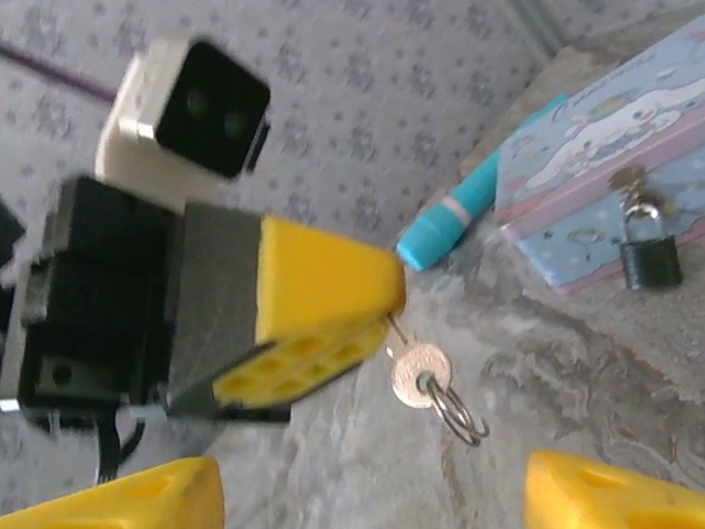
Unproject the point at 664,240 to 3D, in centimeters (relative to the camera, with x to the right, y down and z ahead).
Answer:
(18.5, -1.4, 34.5)

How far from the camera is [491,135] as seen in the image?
0.73 m

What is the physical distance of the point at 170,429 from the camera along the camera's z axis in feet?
2.30

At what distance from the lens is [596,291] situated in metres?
0.40

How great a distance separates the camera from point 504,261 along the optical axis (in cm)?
50.6

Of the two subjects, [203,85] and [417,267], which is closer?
[203,85]

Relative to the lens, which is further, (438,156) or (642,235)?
(438,156)

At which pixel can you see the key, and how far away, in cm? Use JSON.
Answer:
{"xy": [414, 375], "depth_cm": 15.1}

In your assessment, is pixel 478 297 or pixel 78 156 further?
pixel 78 156

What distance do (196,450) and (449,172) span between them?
47.7cm

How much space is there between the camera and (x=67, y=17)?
61.5 centimetres

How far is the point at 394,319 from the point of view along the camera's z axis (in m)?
0.16

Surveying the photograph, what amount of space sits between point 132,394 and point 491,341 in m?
0.31

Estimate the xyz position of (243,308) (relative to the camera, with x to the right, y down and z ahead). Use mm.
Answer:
(-28, 11, 156)

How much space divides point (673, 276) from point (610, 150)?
0.09m

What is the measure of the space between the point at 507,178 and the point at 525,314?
10.2cm

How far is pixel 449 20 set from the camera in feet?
2.50

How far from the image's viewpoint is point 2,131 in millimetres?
608
